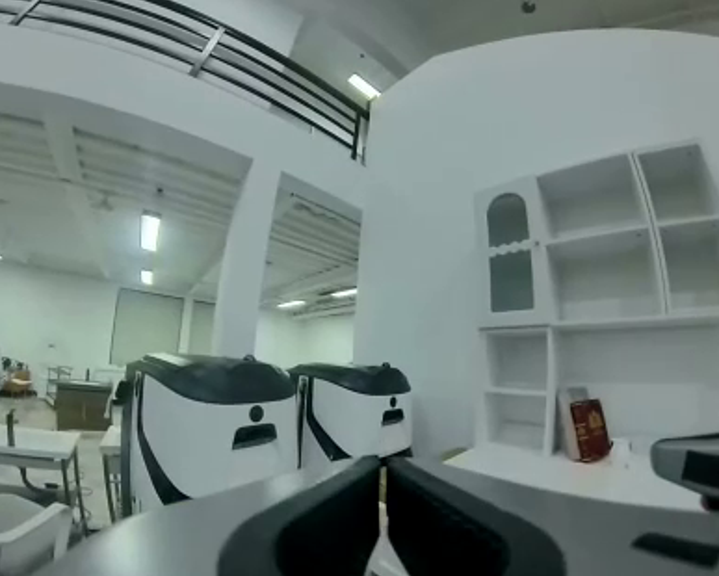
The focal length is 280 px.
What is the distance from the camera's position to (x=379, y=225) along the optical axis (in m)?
2.213

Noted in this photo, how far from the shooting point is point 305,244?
147.77 inches

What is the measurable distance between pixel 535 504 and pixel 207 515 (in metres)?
0.092

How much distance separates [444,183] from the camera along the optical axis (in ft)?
5.820

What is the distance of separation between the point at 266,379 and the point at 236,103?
193.0cm

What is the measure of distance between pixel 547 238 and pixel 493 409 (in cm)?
76.4

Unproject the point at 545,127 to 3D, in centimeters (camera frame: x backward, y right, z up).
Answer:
(-127.1, 99.8, 91.6)

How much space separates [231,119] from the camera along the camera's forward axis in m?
1.740

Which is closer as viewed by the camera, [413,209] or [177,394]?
[177,394]

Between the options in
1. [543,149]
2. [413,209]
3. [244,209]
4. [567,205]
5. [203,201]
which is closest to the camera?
[567,205]

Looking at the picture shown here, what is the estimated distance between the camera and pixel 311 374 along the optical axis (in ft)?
4.291

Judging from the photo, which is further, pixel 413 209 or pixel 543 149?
pixel 413 209

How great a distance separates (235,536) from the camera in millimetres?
50

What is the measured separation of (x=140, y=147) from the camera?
6.376 ft

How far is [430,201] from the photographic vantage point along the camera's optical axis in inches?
72.64

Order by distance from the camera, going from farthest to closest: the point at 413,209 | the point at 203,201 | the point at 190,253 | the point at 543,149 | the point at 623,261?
the point at 190,253 → the point at 203,201 → the point at 413,209 → the point at 543,149 → the point at 623,261

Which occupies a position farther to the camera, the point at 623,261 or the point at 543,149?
the point at 543,149

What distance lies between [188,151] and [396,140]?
1.629 m

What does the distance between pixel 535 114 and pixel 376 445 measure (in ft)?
6.448

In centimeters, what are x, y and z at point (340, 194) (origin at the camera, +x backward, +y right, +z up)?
(-228.7, -15.7, 77.6)

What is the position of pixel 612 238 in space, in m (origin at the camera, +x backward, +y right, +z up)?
(-0.832, 0.948, 0.212)

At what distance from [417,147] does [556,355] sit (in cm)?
182.0

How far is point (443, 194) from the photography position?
69.53 inches
